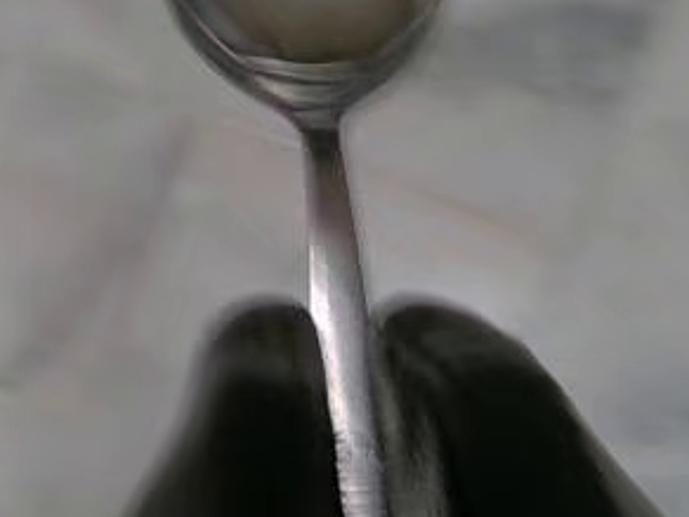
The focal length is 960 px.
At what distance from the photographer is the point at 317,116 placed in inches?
4.72

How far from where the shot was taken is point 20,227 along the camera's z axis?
0.716 meters

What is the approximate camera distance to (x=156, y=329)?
2.231 feet

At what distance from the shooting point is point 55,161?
73.2cm

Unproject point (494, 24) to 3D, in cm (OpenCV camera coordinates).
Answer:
(11.9, -18.9, 80.3)

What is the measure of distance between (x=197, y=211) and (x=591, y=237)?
0.960ft

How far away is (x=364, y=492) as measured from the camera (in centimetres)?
7.5

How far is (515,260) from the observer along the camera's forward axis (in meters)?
0.702

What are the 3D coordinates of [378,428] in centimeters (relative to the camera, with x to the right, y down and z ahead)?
(0.3, 1.4, 8.0)

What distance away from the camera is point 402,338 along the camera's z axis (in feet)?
0.273

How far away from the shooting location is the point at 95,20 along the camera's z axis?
0.761 metres

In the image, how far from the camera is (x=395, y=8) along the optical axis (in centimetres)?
11.9

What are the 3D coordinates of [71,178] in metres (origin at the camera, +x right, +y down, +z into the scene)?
(-0.213, -0.063, 0.727)
